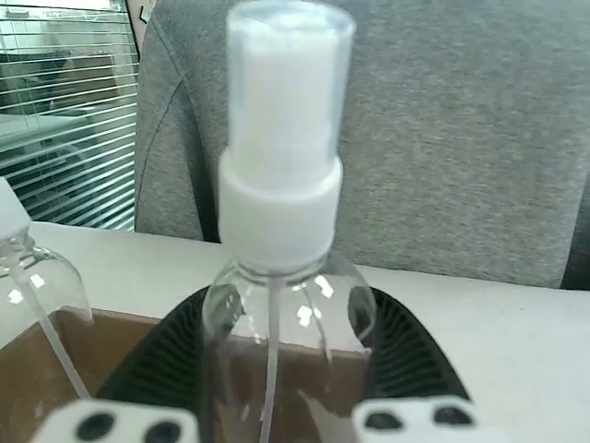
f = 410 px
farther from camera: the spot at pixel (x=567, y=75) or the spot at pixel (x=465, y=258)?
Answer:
The spot at pixel (x=465, y=258)
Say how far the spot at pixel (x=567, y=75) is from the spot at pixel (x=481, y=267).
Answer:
14.5 cm
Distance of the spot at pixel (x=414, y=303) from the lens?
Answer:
30.6 cm
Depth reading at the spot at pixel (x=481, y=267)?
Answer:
32.5 cm
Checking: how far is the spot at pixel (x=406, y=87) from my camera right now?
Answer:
29.3 cm
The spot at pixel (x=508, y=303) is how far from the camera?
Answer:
30.3 cm
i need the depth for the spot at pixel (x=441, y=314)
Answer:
29.5 cm
